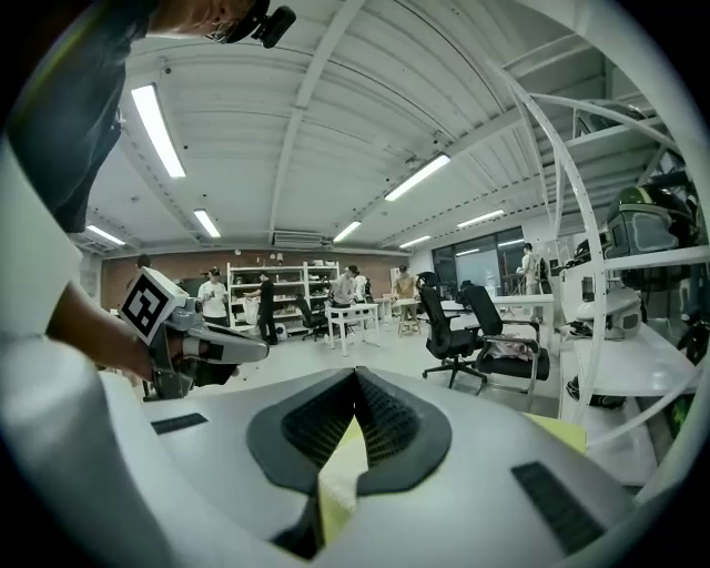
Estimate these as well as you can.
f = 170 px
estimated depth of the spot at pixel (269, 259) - 4.2 m
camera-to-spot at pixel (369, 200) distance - 3.2 m
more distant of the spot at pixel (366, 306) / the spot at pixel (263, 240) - The spot at pixel (263, 240)
